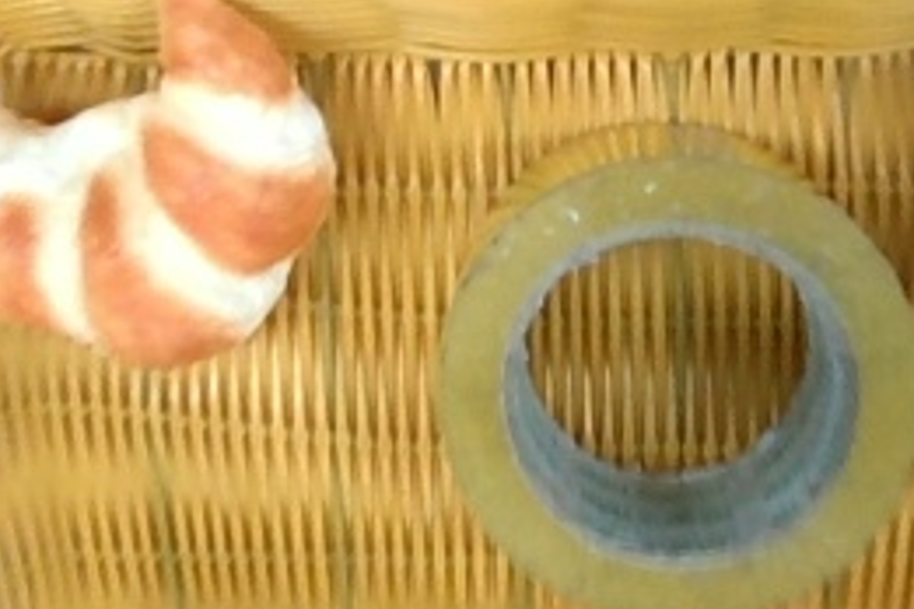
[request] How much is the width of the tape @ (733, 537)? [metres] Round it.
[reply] About 0.11 metres
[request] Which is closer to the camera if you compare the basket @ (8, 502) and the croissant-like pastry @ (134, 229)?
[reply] The croissant-like pastry
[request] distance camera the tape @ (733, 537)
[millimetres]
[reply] About 323 millimetres
